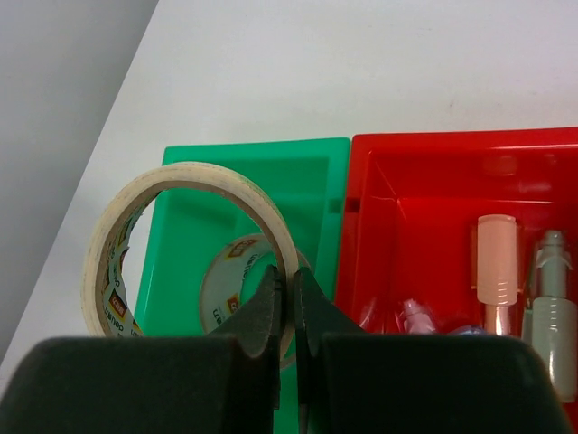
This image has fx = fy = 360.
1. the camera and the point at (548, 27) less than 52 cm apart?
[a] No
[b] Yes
[b] Yes
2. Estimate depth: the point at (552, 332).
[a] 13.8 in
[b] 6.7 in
[b] 6.7 in
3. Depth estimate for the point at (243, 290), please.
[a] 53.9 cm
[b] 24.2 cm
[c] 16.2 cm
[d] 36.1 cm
[b] 24.2 cm
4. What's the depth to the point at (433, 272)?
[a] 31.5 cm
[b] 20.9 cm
[b] 20.9 cm
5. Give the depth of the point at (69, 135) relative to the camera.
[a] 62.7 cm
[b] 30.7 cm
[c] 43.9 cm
[c] 43.9 cm
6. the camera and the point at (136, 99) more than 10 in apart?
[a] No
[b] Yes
[b] Yes
